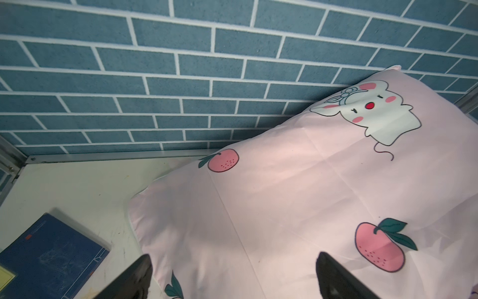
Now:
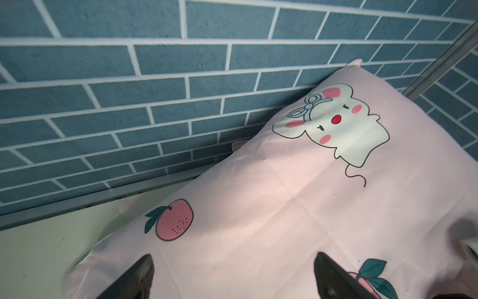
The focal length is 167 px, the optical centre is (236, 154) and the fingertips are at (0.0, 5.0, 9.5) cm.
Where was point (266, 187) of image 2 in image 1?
[300, 148]
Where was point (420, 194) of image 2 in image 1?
[448, 175]
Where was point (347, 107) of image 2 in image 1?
[382, 96]
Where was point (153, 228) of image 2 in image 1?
[206, 164]
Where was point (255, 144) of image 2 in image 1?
[293, 120]
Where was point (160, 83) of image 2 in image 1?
[225, 61]
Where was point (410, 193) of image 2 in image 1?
[438, 172]
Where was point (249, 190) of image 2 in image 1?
[285, 147]
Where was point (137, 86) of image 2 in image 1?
[209, 61]
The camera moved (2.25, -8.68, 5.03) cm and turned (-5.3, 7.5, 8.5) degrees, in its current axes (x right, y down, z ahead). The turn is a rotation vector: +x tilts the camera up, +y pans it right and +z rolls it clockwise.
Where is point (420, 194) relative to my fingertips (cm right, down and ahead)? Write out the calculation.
Same point in image 1: (448, 175)
Lens distortion: small
With the camera's turn undone = (448, 175) rotated by (5.3, -7.5, -8.5) degrees = (399, 132)
Shift in y = 132 - 194 = -62 px
Pixels from centre = 132 - 154 = -22 px
Depth = (focal length * move down - pixels from centre * move ahead) / shift = (167 * (-8.68) - (-22) * 5.03) / (-62) = (-1449.56 - (-110.66)) / (-62) = -1338.9 / (-62) = 21.6 cm
Right of the camera: about 24.0 cm
Down from the camera: about 4.8 cm
Offset = (right, down, depth) - fingertips = (24.0, 4.8, 21.6) - (0.0, 5.0, 9.5) = (24.0, -0.2, 12.1) cm
If I closed now, would that point be between the fingertips? no
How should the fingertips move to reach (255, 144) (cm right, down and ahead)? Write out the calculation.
Same point in image 1: (293, 120)
Lens distortion: small
With the camera's turn undone = (293, 120) rotated by (5.3, -7.5, -8.5) degrees = (264, 99)
Shift in y = 99 - 144 = -45 px
Pixels from centre = 99 - 154 = -55 px
Depth = (focal length * move down - pixels from centre * move ahead) / shift = (167 * (-8.68) - (-55) * 5.03) / (-45) = (-1449.56 - (-276.65)) / (-45) = -1172.91 / (-45) = 26.1 cm
Right of the camera: about 3.1 cm
Down from the camera: about -1.4 cm
Offset = (right, down, depth) - fingertips = (3.1, -1.4, 26.1) - (0.0, 5.0, 9.5) = (3.1, -6.4, 16.6) cm
If I closed now, would that point be between the fingertips? no
